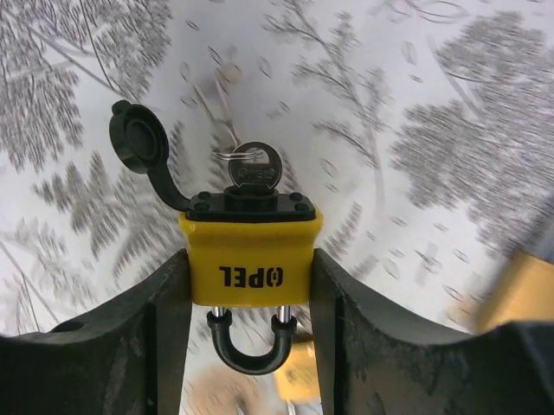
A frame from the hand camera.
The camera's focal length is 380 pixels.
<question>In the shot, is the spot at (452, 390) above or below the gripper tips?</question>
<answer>below</answer>
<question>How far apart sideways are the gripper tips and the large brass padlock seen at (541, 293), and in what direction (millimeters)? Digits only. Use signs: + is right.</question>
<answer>135</answer>
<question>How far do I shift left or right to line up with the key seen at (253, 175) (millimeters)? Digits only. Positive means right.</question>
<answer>1</answer>
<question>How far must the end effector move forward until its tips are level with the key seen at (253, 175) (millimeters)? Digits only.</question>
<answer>11</answer>
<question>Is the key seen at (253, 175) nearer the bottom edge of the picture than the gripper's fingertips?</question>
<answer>no</answer>
